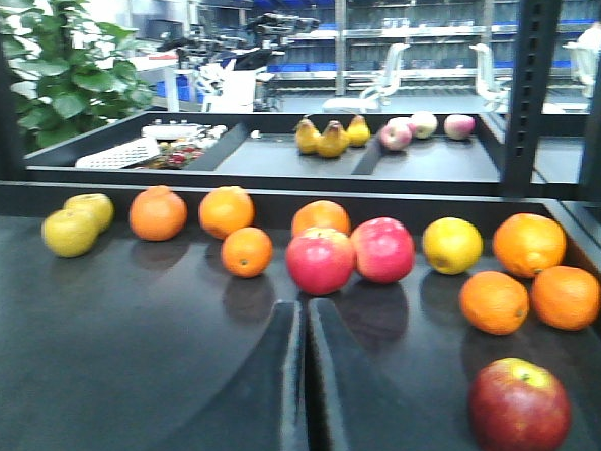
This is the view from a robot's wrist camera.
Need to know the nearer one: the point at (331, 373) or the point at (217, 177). point at (331, 373)
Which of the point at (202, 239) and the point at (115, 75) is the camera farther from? point at (115, 75)
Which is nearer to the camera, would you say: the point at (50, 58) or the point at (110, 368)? point at (110, 368)
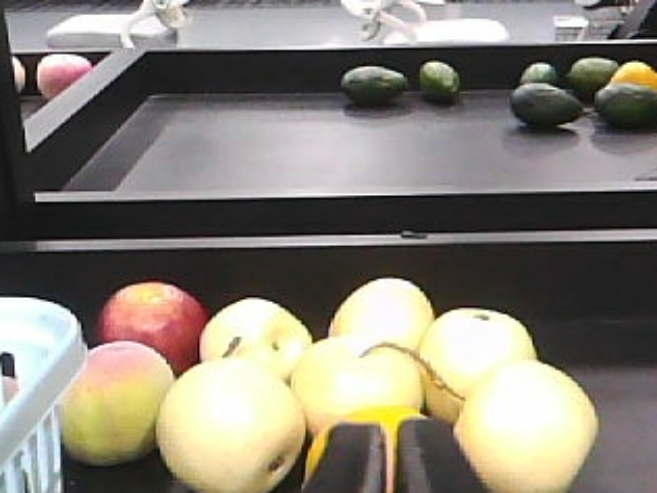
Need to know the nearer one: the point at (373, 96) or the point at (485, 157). point at (485, 157)
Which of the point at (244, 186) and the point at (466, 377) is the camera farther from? point at (244, 186)
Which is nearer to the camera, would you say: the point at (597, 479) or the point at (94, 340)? point at (597, 479)
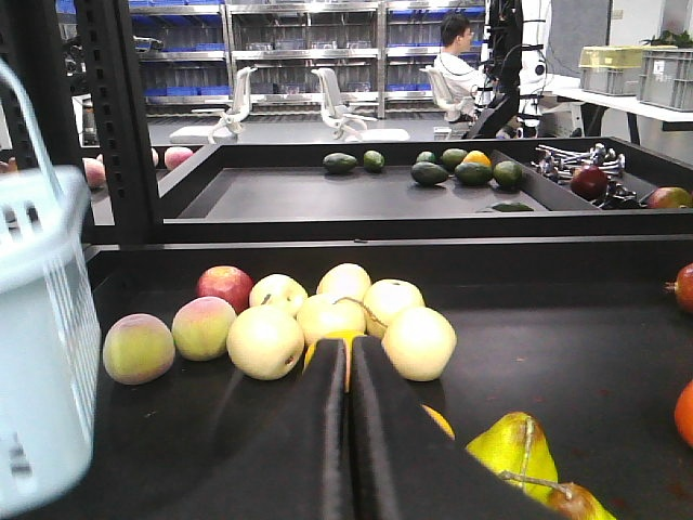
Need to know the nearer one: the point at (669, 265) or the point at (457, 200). point at (669, 265)
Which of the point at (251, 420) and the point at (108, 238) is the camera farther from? point at (108, 238)
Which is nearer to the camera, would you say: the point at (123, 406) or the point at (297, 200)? point at (123, 406)
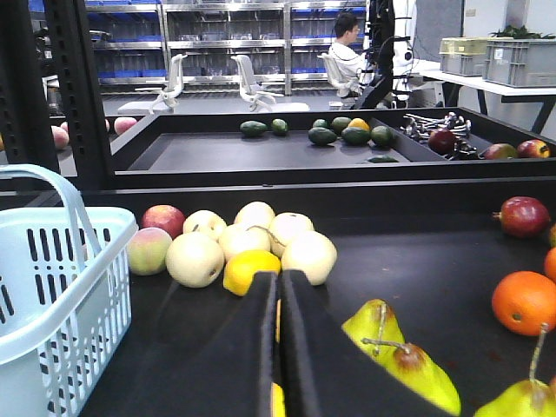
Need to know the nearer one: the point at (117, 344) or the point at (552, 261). point at (117, 344)
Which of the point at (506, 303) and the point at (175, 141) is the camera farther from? point at (175, 141)
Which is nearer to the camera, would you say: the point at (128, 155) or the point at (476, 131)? point at (128, 155)
